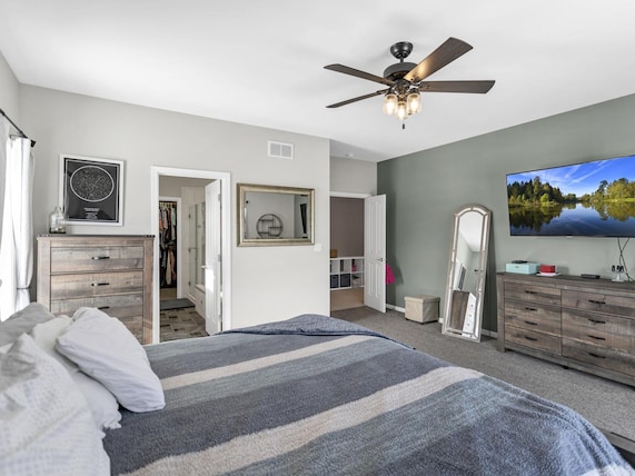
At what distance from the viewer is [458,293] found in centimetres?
473

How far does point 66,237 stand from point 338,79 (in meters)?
2.64

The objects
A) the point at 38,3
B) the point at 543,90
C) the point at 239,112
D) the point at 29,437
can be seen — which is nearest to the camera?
the point at 29,437

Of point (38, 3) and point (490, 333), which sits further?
point (490, 333)

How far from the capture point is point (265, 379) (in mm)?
1565

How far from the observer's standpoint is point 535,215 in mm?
3928

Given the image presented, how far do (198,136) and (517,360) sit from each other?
4.29 m

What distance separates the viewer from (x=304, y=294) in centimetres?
465

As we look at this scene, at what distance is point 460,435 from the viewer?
1125 millimetres

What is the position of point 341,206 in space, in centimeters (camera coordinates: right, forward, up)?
(58, 809, 75)

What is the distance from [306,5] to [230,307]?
319 centimetres

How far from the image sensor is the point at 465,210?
4.75m

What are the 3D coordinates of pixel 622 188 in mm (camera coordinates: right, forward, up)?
(2833, 3182, 461)

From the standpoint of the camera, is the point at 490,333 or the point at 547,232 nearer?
the point at 547,232

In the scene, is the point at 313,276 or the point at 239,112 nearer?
the point at 239,112

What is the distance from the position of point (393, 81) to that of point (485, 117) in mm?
2079

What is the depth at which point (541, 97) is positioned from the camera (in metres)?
3.37

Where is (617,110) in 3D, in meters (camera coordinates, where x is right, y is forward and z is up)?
(2.97, 3.39, 1.26)

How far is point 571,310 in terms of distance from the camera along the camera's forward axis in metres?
3.32

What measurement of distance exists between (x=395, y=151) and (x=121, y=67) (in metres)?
3.98

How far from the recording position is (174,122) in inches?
150

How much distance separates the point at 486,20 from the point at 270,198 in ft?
9.58

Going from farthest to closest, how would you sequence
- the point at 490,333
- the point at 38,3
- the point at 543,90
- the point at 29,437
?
1. the point at 490,333
2. the point at 543,90
3. the point at 38,3
4. the point at 29,437
